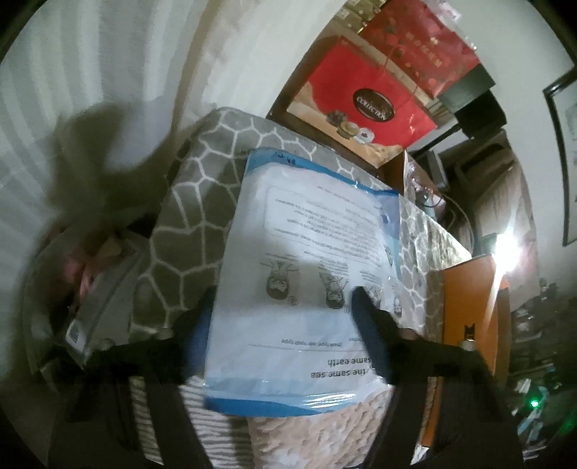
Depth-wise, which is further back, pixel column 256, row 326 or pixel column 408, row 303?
The farther one is pixel column 408, row 303.
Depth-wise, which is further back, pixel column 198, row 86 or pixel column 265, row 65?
The farther one is pixel column 265, row 65.
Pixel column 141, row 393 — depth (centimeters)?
About 9.1 centimeters from the camera.
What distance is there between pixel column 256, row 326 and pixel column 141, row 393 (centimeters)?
Close to 9.9 centimeters.
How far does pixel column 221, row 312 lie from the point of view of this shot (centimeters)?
It's about 9.5 centimeters away.
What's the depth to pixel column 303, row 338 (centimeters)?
Somewhere near 10.1 centimeters.
